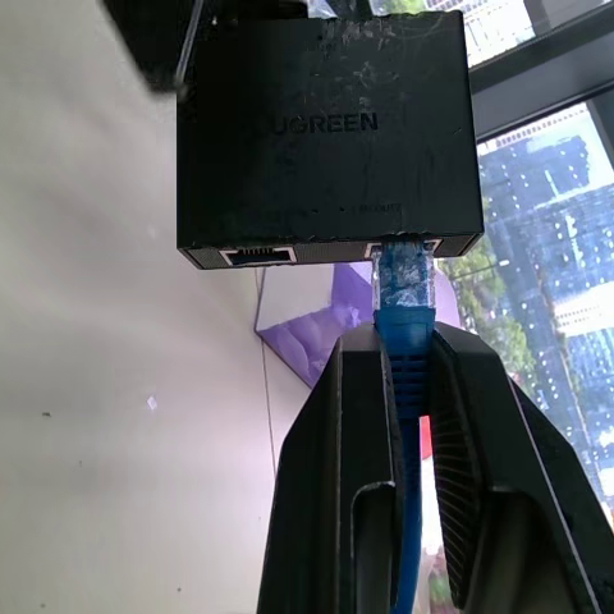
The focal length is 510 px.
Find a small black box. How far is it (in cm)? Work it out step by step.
Pixel: (326, 143)
Edges: (178, 147), (473, 132)
Apparent size = √((473 − 178)² + (147 − 132)²) = 295 px
Real size ≈ 6.0 cm
Depth = focal length × real size ÷ apparent size = 510 × 6.0 ÷ 295 = 10.4 cm
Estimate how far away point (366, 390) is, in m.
0.074
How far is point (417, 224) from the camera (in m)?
0.098
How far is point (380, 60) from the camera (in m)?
0.104
